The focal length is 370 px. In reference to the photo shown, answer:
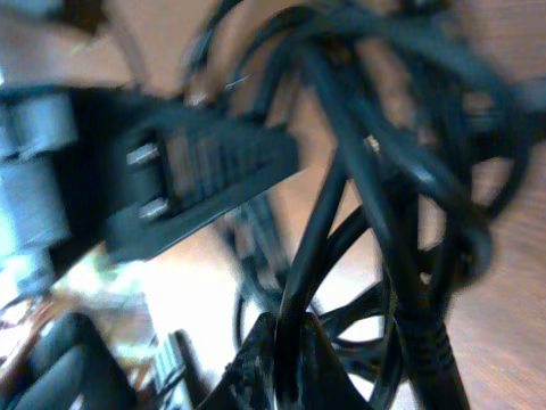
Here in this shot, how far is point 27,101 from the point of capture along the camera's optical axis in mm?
108

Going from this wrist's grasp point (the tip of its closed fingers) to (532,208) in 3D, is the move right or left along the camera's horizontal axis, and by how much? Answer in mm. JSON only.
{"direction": "right", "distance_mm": 155}

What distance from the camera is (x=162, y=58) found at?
744mm

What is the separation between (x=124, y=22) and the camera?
2.289 ft

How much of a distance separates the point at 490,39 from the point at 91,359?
1.589m

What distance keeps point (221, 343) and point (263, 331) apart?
0.412 m

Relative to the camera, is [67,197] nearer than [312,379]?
No

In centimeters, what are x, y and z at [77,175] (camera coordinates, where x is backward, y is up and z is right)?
(-12.9, 1.0, -6.7)

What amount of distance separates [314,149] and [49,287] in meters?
0.336

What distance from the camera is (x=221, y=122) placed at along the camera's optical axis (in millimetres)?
142

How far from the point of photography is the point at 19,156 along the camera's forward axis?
11.1cm

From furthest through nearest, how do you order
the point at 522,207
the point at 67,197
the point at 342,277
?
the point at 342,277, the point at 522,207, the point at 67,197

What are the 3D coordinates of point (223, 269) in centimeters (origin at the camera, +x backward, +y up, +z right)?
(-51.4, -8.9, -6.8)

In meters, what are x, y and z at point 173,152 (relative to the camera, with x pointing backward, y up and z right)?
(-0.141, 0.020, -0.037)

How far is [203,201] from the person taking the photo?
0.478 feet

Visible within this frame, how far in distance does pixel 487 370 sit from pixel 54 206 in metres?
0.239

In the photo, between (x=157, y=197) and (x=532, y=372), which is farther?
(x=532, y=372)

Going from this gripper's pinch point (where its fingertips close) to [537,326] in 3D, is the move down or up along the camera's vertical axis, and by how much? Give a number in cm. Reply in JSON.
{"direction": "down", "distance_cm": 3.3}

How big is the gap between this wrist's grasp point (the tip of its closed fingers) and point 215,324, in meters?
0.418

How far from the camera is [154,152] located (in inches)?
5.39

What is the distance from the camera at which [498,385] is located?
20.6cm

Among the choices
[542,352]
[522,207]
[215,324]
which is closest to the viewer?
[542,352]

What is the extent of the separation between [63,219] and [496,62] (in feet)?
0.972

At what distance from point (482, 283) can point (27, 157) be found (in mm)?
246

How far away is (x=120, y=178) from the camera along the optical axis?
134 mm

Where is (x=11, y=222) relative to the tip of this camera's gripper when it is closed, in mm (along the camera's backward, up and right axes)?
(-16, 29, -80)
